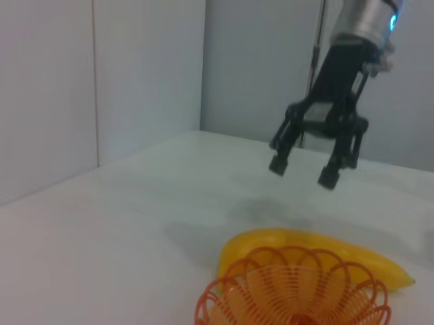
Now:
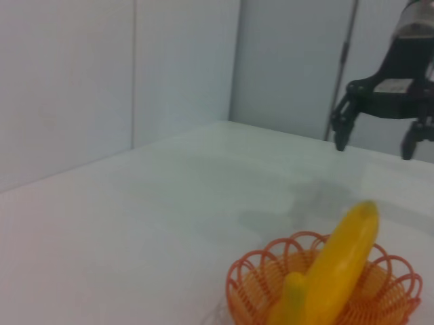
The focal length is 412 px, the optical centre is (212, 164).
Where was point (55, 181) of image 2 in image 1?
[10, 209]
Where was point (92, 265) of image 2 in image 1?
[53, 310]
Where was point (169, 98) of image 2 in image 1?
[136, 109]
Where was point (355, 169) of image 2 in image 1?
hidden
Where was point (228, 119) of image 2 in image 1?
[199, 127]
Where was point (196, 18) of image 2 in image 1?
[160, 24]
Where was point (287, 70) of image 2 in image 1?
[257, 76]
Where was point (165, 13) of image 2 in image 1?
[127, 20]
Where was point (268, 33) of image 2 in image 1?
[236, 38]
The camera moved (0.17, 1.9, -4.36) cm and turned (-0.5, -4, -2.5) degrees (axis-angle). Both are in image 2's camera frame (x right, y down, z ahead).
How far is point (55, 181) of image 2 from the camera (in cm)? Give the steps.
Match in image 1: (10, 209)
Lens distortion: small
With the camera's turn undone = (10, 209) rotated by (0.5, 4, 2.5) degrees = (43, 196)
Shift in y = 196 - 181 = 15 px
Pixels from centre = 196 - 164 = 32 px
Depth = (focal length * move down - pixels from centre * move ahead) / shift = (412 * 1.9 - 32 * (-4.36)) / 15 = (782.8 - (-139.52)) / 15 = 922.32 / 15 = 61.5 cm
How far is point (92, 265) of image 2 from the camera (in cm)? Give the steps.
Match in image 1: (53, 310)
Lens distortion: small
With the camera's turn undone = (53, 310) rotated by (0.5, 4, 2.5) degrees = (80, 296)
Shift in y = 296 - 265 = 31 px
Pixels from centre = 296 - 164 = 132 px
Depth = (focal length * move down - pixels from centre * move ahead) / shift = (412 * 1.9 - 132 * (-4.36)) / 31 = (782.8 - (-575.52)) / 31 = 1358.32 / 31 = 43.8 cm
